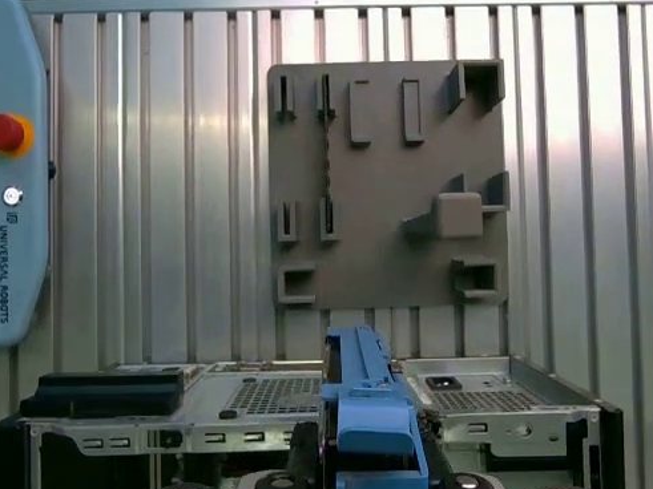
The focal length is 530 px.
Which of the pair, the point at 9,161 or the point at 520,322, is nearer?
the point at 9,161

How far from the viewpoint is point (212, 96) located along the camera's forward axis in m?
0.469

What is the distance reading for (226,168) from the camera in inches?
18.38

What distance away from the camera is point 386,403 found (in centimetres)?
14.0

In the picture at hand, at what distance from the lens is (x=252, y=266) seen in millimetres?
464

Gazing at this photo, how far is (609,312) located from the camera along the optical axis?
0.466 metres

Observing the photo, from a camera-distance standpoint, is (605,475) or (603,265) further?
(603,265)

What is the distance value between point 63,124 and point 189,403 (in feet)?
0.947

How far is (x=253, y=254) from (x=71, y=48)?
24.9 centimetres

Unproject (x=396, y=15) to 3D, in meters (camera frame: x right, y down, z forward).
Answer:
(0.064, -0.207, 0.471)

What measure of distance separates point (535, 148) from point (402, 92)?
0.130 meters

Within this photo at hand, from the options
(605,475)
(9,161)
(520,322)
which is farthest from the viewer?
(520,322)

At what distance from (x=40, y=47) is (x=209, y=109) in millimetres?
163

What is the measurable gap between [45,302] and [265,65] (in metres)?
0.285

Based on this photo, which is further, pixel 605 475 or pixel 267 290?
pixel 267 290

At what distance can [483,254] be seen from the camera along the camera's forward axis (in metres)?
0.461

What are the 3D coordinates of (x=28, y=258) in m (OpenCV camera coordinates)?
(-0.240, 0.011, 0.424)

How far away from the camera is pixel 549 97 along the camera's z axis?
471 millimetres

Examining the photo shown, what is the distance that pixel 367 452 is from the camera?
0.424ft

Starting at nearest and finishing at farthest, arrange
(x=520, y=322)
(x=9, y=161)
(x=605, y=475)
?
(x=605, y=475), (x=9, y=161), (x=520, y=322)

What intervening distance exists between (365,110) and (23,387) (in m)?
0.384

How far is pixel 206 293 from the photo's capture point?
1.520 ft

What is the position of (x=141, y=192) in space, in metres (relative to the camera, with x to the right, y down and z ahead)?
(-0.163, -0.047, 0.466)
